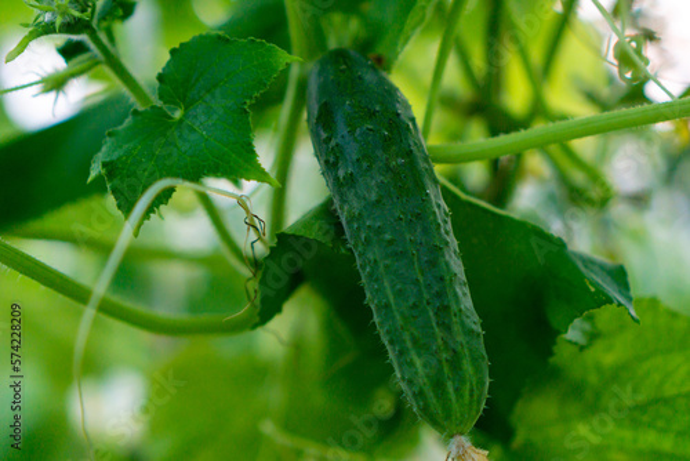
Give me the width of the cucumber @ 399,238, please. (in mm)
about 28 mm

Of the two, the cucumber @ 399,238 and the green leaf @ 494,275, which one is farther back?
the green leaf

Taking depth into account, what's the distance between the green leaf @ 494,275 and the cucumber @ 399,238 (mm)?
about 63 mm

